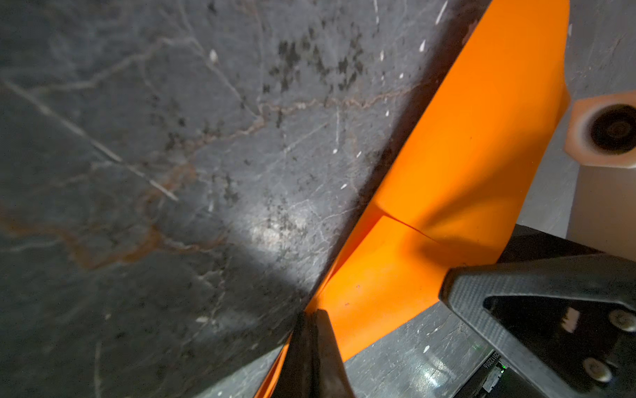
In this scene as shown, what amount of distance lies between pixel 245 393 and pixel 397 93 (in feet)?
0.394

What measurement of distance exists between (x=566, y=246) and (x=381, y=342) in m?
0.105

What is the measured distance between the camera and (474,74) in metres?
0.094

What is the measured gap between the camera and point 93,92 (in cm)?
4.2

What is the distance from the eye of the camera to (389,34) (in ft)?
0.241

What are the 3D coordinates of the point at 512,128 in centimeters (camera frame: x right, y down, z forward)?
(9.3, -3.1, 11.4)

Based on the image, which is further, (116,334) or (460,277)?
(460,277)

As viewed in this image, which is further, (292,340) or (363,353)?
(363,353)

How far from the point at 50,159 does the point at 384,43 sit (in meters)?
0.087

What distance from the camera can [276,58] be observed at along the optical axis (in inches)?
2.26

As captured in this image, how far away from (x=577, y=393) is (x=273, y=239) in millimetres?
133

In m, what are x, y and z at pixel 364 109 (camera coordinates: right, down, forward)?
(0.015, -0.028, 0.078)

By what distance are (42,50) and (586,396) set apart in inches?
7.42

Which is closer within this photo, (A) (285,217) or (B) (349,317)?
(A) (285,217)

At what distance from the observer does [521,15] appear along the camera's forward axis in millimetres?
94

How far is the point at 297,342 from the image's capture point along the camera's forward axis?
8.0cm

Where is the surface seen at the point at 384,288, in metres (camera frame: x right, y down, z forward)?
(0.032, 0.040, 0.115)

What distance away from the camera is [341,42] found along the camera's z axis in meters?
0.066

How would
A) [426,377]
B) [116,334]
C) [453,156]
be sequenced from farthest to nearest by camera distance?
[426,377]
[453,156]
[116,334]

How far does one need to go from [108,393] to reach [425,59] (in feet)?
0.448

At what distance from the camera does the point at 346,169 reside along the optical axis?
8.2cm

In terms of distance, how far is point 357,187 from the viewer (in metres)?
0.088

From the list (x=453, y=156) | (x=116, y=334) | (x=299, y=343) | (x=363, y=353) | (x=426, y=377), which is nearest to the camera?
(x=116, y=334)
